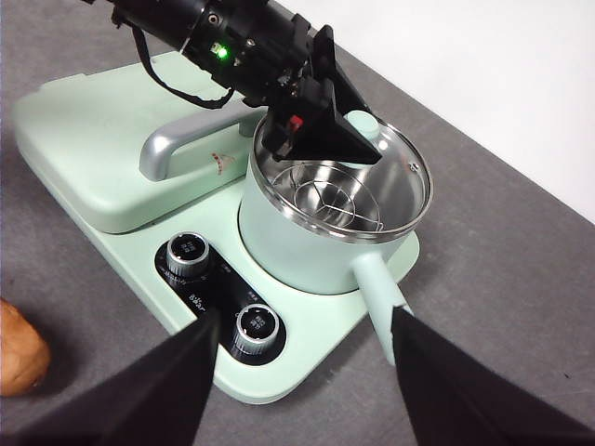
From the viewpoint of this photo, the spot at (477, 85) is sixty-six centimetres away.
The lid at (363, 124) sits thirty-two centimetres from the camera.
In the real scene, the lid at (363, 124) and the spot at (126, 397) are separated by twenty-eight centimetres, point to point.
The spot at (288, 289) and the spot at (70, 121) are twenty-five centimetres apart.
